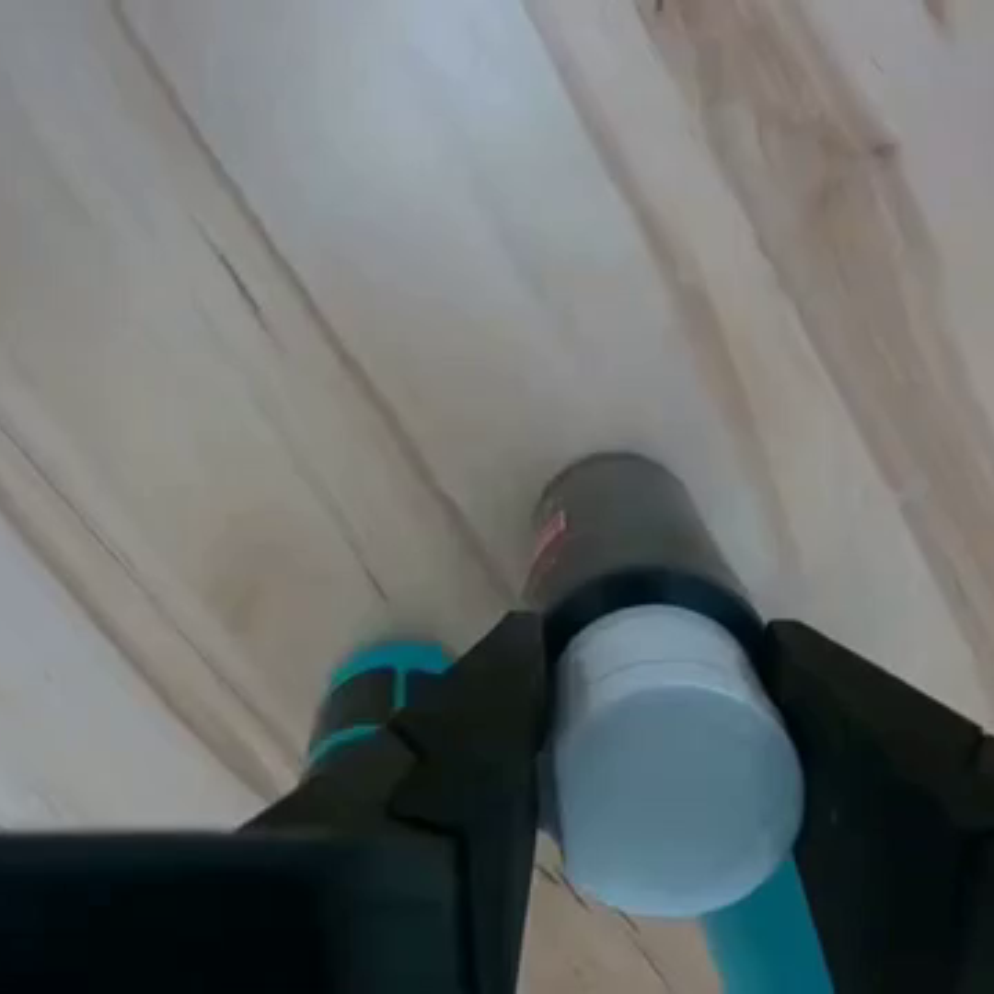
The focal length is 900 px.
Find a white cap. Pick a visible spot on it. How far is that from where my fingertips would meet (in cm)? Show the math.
Where the fingertips would meet: pixel (666, 653), depth: about 10.9 cm
White cap: pixel (675, 768), depth: about 8.6 cm
Ahead = object depth - fingertip depth = 8.6 - 10.9 = -2.3 cm
Right of the fingertips: about -0.1 cm
Down from the fingertips: about 0.7 cm
Total distance = sqrt(ahead^2 + right^2 + down^2) = sqrt((-2.3)^2 + (-0.1)^2 + 0.7^2) = 2.4 cm
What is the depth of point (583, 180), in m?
0.167
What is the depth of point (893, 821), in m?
0.070
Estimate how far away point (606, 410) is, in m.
0.179
